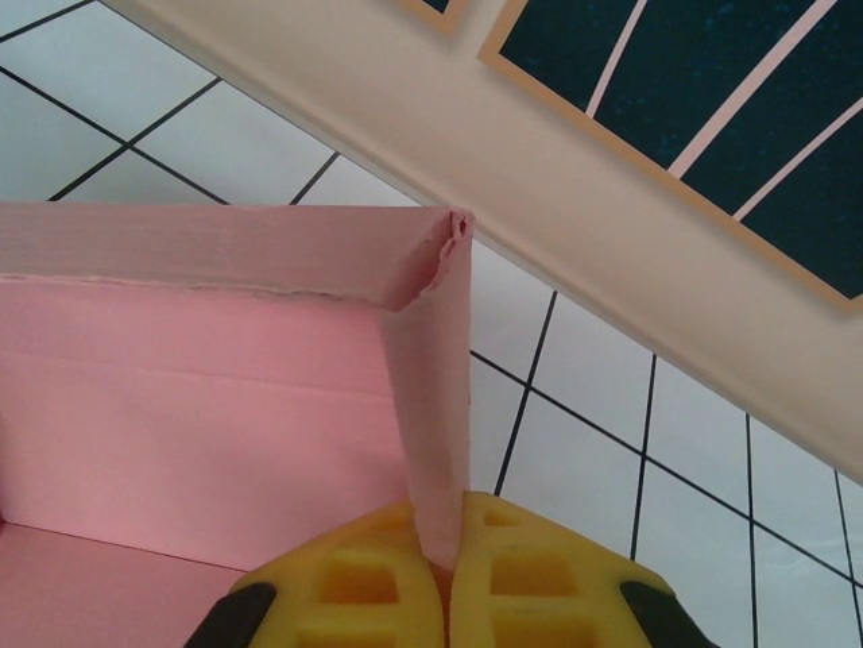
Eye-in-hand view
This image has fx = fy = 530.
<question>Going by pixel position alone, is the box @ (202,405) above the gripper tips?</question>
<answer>Yes.</answer>
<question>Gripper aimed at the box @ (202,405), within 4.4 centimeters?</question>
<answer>No.</answer>
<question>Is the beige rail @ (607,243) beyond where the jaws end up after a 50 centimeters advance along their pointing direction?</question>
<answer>No.</answer>
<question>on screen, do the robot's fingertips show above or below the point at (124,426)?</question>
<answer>Below.</answer>
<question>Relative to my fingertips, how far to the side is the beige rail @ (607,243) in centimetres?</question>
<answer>Right by 13 centimeters.</answer>
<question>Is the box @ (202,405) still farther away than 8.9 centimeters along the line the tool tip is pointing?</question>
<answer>No.</answer>
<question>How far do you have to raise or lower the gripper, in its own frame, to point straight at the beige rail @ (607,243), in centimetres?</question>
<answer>Down by 5 centimeters.</answer>
